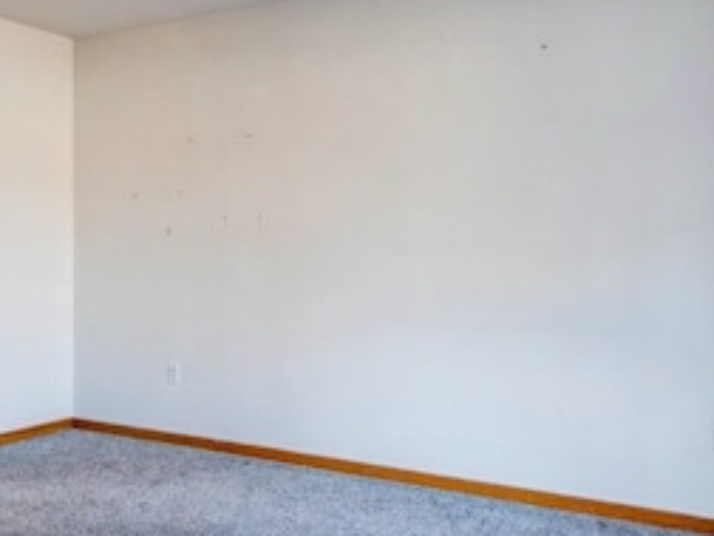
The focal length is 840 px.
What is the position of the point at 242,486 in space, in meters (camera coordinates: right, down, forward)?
(-0.54, 1.01, 3.91)

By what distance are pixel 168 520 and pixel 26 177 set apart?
2369mm

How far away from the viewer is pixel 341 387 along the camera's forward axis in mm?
4191

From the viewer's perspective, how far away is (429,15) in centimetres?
389

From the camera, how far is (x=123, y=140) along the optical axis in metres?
4.86

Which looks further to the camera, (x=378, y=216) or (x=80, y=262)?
(x=80, y=262)

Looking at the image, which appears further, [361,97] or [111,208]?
[111,208]

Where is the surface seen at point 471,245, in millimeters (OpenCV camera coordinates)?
(511, -107, 3801)

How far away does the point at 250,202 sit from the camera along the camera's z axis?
443 centimetres

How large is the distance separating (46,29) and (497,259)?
3016 millimetres

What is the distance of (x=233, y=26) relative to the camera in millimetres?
4466

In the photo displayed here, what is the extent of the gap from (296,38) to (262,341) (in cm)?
159

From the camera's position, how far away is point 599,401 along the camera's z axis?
3.54 m

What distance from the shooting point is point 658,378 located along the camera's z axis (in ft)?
11.2

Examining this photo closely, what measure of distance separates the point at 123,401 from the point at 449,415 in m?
2.08

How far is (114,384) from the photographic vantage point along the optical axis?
494cm

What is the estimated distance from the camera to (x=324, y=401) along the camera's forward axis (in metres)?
4.24

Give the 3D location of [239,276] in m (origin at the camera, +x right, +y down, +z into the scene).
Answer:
(-0.64, 0.04, 4.49)

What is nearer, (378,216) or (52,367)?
(378,216)

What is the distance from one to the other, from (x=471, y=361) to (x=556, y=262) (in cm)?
60

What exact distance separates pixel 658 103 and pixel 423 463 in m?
1.90
